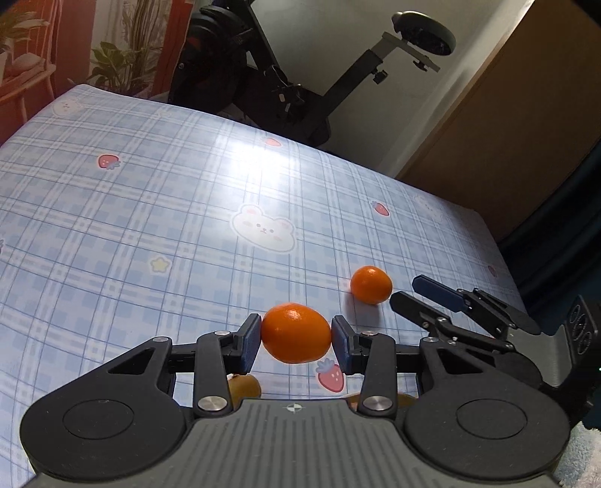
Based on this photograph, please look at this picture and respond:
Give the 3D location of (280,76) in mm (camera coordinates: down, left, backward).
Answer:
(-499, 56, -677)

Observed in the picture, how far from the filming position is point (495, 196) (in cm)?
51.2

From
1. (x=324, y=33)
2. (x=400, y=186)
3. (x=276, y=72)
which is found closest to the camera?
(x=400, y=186)

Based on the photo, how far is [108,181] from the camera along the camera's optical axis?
0.714 ft

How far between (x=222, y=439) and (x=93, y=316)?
16.6 cm

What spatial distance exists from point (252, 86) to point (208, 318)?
96.3 cm

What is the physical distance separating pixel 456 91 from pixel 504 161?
251 millimetres

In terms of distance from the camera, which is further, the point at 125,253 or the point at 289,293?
the point at 289,293

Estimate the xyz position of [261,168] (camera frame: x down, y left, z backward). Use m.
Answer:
(-0.100, 0.046, -0.320)

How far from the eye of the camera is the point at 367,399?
62 mm

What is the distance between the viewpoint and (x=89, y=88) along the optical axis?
29.1cm

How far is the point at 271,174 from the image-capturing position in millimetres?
320

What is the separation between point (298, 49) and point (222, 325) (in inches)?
42.50

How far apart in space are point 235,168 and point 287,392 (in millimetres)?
236

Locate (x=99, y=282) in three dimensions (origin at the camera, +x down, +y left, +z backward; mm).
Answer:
(22, 148, -169)

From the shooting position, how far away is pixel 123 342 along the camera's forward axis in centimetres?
15.5

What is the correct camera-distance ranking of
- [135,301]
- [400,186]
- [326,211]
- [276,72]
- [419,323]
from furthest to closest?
1. [276,72]
2. [400,186]
3. [326,211]
4. [419,323]
5. [135,301]

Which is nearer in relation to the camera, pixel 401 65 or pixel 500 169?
pixel 500 169

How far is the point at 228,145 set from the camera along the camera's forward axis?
0.32 m

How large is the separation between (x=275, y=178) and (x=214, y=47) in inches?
31.97

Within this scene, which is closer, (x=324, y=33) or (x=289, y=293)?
(x=289, y=293)

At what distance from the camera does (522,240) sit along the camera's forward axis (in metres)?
0.52

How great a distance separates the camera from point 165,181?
249mm
